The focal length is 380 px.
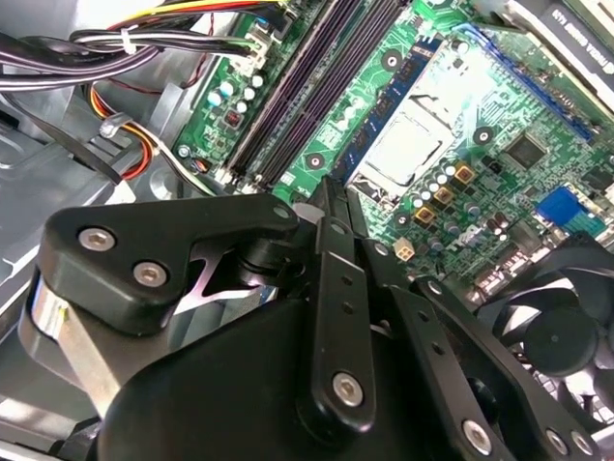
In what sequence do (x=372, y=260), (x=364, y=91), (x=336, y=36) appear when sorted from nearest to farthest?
(x=372, y=260)
(x=336, y=36)
(x=364, y=91)

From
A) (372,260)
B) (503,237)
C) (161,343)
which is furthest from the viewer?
(503,237)

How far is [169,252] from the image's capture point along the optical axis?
0.266 feet

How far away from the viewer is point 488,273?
0.291 m

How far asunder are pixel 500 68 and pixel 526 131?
45 millimetres

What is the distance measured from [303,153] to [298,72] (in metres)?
0.052

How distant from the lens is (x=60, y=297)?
7.3 centimetres

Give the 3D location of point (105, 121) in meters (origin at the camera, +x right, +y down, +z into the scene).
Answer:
(-0.111, -0.060, 0.208)

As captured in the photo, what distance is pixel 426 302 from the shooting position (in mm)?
104

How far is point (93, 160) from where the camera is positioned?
184 mm

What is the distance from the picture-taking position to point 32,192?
16.0cm

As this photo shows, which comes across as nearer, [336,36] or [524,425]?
[524,425]

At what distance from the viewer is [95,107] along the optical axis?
20.3 cm

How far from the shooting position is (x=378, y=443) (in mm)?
66

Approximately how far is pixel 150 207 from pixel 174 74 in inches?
6.99

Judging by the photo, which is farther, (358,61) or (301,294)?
(358,61)

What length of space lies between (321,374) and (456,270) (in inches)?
10.07

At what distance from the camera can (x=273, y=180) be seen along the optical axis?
254mm

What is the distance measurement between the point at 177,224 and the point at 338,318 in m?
0.043

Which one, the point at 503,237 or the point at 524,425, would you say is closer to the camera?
the point at 524,425

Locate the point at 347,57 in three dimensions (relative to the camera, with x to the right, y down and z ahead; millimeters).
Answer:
(23, -96, 212)

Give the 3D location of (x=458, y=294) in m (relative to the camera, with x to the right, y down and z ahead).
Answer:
(0.119, 0.050, 0.301)

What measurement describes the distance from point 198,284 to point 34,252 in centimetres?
8.5
